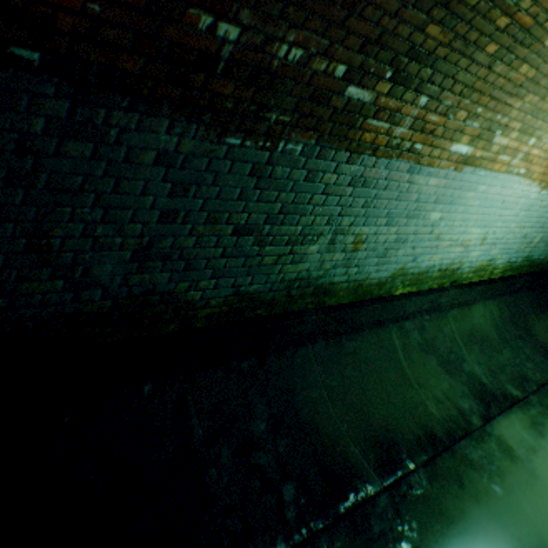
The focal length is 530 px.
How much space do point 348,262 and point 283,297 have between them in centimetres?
68

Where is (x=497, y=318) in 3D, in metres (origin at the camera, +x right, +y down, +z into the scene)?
(3.21, 0.64, 7.28)

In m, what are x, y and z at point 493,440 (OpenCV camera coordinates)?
(2.37, 1.78, 5.56)

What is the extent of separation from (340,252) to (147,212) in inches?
75.1

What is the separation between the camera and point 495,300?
24.4 feet

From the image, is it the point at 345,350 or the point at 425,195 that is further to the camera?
the point at 345,350

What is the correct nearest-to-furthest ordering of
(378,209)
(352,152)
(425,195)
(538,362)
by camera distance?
1. (352,152)
2. (378,209)
3. (425,195)
4. (538,362)

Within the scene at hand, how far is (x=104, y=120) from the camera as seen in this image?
8.32ft

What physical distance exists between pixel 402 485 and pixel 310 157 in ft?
9.58

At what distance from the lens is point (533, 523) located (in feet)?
15.7

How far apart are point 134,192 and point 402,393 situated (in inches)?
137

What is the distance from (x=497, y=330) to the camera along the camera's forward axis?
712 centimetres

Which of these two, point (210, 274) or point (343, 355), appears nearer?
point (210, 274)

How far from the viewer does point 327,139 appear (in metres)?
3.42

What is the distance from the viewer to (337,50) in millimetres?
2904

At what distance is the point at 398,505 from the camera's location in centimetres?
439

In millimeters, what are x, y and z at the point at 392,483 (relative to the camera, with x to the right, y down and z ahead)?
(996, 1708, 4430)

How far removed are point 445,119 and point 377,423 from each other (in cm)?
273

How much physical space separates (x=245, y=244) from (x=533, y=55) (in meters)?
2.69

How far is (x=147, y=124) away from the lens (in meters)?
2.66

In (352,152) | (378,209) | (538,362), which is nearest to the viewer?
(352,152)

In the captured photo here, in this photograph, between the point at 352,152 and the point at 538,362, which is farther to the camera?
the point at 538,362

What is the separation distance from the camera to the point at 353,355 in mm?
5130
